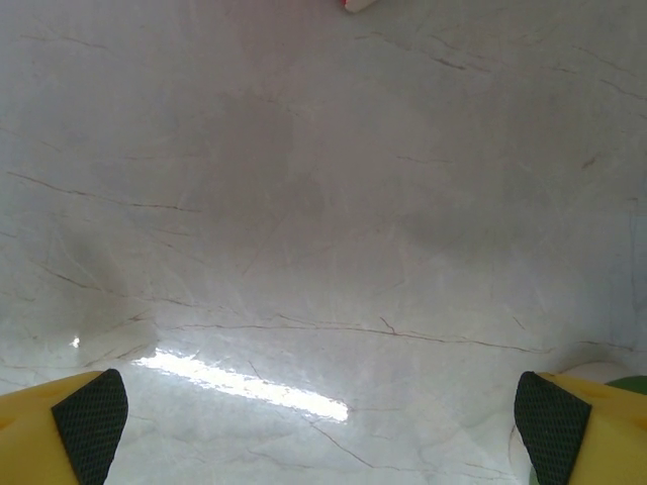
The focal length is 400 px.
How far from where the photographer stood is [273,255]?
11.1 cm

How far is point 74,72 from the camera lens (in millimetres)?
91

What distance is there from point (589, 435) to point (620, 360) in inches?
4.00

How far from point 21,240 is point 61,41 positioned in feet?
0.159

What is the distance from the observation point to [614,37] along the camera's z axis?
0.377ft

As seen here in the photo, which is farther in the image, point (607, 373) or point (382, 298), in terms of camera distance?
point (607, 373)

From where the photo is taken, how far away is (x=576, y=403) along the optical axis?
74 mm

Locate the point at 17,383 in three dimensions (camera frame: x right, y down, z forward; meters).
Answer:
(-0.081, 0.038, 0.106)

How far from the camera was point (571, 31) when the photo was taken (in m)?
0.112

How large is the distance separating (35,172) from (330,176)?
73 millimetres

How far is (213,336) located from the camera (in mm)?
114

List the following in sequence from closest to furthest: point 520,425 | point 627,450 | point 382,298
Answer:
1. point 627,450
2. point 520,425
3. point 382,298

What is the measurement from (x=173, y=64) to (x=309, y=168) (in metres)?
0.042

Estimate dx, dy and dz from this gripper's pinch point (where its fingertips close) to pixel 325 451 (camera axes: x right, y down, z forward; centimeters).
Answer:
(0.2, 3.4, 3.9)

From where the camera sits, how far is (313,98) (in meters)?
0.103

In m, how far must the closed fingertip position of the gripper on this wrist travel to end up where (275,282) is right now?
0.034

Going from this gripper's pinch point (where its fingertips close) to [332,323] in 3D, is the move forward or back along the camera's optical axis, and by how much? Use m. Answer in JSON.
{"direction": "forward", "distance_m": 0.028}

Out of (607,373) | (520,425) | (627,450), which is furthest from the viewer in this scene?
(607,373)

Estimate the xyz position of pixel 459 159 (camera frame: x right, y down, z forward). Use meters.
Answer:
(0.041, -0.025, 0.115)

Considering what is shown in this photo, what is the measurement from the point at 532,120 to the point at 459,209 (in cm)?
3.4

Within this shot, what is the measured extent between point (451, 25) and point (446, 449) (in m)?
0.138

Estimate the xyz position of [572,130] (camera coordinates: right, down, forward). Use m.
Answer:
(0.078, -0.034, 0.120)

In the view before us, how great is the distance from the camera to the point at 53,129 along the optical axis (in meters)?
0.093

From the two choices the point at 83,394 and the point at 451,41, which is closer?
the point at 83,394

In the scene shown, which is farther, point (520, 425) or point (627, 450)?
point (520, 425)

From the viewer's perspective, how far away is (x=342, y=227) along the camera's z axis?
113mm

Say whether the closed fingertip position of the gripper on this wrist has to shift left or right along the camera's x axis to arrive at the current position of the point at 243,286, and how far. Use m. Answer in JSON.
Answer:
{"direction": "left", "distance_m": 0.022}
